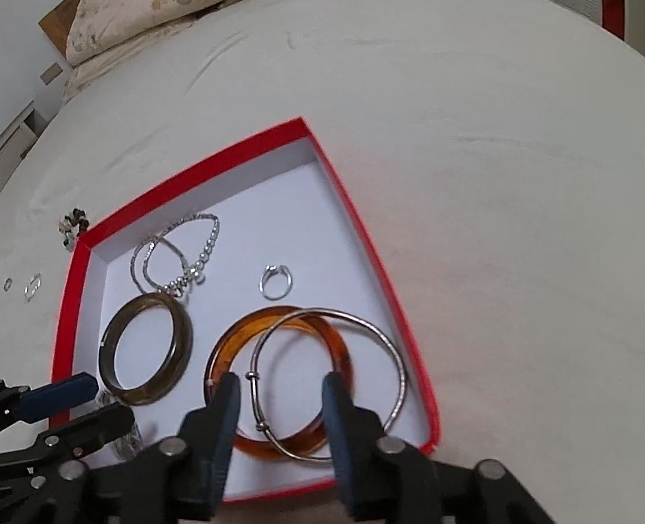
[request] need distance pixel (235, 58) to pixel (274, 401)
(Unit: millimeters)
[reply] 531 millimeters.
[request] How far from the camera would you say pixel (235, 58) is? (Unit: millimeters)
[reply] 476 millimeters.
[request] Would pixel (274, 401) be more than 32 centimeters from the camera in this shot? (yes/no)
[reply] No.
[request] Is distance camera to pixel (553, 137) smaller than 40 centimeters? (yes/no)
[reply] Yes.
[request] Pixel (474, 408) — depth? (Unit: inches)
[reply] 4.8 inches.
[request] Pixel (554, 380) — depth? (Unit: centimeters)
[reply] 11.5 centimeters.
